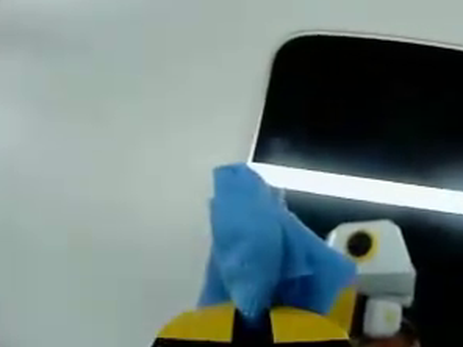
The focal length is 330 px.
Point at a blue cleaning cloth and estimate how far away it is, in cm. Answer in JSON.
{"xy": [268, 263], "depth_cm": 10.2}
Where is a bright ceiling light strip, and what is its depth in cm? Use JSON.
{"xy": [333, 185], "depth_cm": 13.6}
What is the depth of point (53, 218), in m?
0.198
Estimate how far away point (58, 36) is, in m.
0.256
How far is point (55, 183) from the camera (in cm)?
20.5
